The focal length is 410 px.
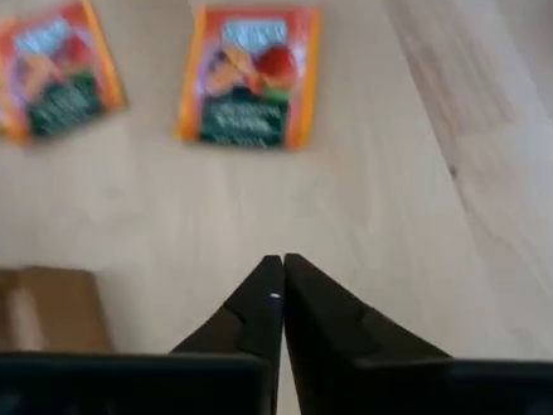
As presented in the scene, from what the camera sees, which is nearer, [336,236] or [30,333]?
[30,333]

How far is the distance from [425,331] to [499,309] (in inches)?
1.20

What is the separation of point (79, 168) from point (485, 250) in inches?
7.63

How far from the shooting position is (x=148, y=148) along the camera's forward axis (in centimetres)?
20.2

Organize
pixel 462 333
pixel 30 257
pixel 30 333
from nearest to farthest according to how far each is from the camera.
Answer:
pixel 30 333
pixel 462 333
pixel 30 257

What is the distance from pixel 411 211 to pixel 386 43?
3.25 inches

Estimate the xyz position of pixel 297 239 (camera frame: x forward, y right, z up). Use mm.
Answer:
(186, 9, -14)

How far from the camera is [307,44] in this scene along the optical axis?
204 millimetres

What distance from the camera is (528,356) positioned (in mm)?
169

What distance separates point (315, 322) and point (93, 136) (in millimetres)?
176

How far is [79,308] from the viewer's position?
0.568ft

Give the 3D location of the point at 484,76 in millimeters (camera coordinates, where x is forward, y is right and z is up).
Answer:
(195, 94, 60)

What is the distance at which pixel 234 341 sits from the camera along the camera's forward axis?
62 millimetres

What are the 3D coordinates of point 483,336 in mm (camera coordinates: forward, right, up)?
(172, 82, -52)

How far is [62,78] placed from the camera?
0.695ft

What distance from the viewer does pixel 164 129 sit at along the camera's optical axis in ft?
0.666

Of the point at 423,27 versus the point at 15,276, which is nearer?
the point at 15,276

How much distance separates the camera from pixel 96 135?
20.5cm

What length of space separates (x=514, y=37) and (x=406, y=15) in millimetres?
49

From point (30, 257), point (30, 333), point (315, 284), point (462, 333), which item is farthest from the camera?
point (30, 257)

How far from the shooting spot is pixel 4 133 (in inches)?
8.27

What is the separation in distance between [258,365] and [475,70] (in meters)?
0.200

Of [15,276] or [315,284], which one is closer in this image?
[315,284]
